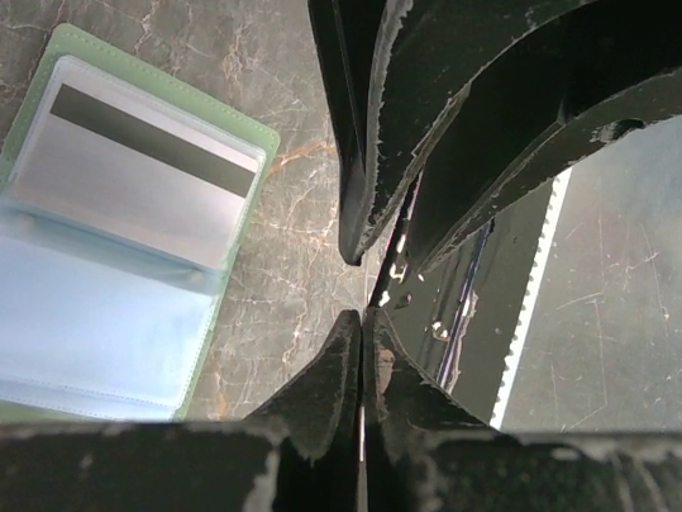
Question: depth check: pixel (181, 1) vs pixel (363, 224), which is farther
Answer: pixel (181, 1)

Question: Tell me how far into the scene pixel (427, 140) sits, measured from the camera. Answer in inches. Digits only.
Answer: 4.4

Question: In terms of depth, which comes first from the camera: pixel (525, 278) or pixel (186, 332)?
Answer: pixel (186, 332)

Question: Range to pixel (191, 314)? Answer in inches. Digits only.
Answer: 9.8

